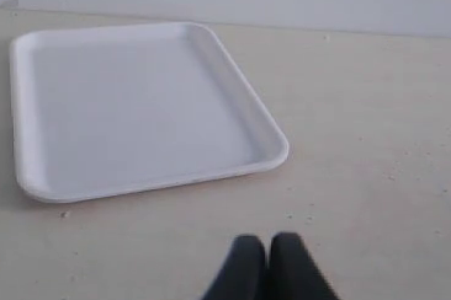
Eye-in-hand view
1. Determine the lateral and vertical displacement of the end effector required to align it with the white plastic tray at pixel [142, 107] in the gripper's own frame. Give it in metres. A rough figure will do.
Left by 0.11m and down by 0.10m.
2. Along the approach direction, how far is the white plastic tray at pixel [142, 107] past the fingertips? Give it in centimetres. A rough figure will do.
39cm.
